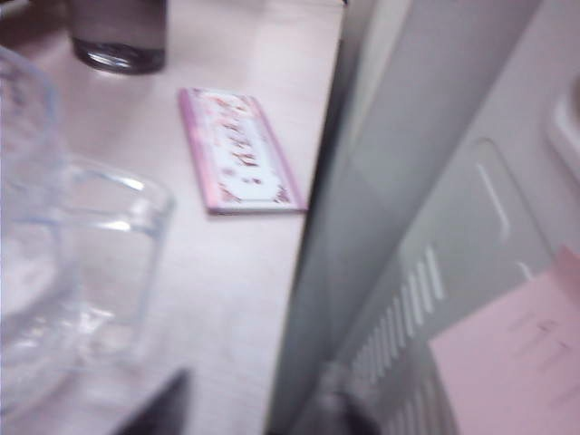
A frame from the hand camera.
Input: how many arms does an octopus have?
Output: An octopus has eight arms.
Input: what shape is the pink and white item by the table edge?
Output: It's a flat rectangle.
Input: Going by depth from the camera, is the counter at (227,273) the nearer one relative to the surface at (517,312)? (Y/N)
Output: N.
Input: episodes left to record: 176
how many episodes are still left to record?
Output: There are 176 episodes left to record.
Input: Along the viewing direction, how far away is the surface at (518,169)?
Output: Around 22 centimetres.
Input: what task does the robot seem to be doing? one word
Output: Grasping
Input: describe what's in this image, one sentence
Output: A blurry view of a pale tabletop with a clear handled mug, a pink and white packet near the edge and a dark glass or jar behind, next to a light grey panel with slots and a pink paper.
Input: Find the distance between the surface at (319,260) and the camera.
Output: Around 44 centimetres.
